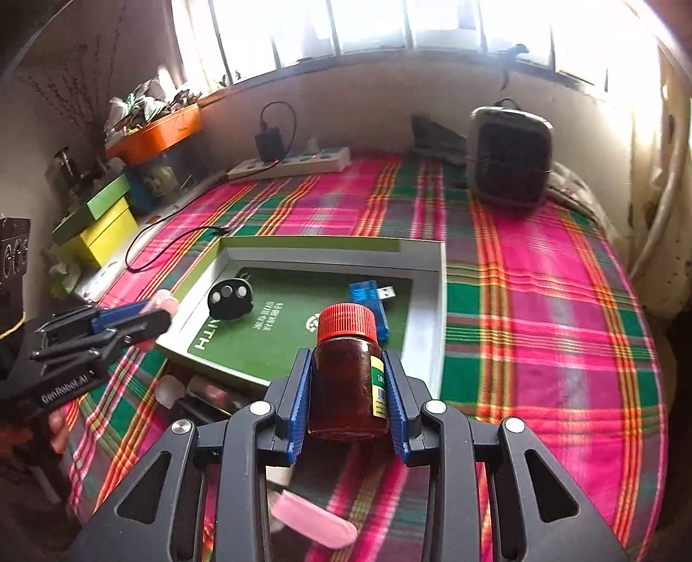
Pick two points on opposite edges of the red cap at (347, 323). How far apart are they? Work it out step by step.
Actual size ≈ 2.6 cm
Opposite edges: (318, 323), (375, 323)
Size in the image = 375 - 318 = 57 px
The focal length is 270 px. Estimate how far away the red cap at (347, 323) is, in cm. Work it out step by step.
Depth = focal length * actual size / size in the image = 270 * 2.6 / 57 = 12.3 cm
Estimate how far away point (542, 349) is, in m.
0.165
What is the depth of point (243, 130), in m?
0.528
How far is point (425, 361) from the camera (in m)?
0.180
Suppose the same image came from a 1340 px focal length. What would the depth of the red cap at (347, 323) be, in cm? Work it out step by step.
Depth = focal length * actual size / size in the image = 1340 * 2.6 / 57 = 61.1 cm
